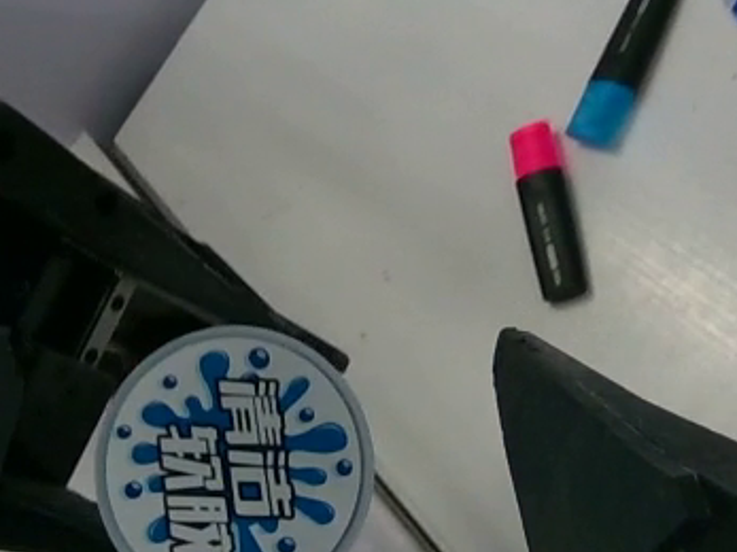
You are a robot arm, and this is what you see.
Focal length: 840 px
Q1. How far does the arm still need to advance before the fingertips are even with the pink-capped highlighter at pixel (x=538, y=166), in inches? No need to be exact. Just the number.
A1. 10

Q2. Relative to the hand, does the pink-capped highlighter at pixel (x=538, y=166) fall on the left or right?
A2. right

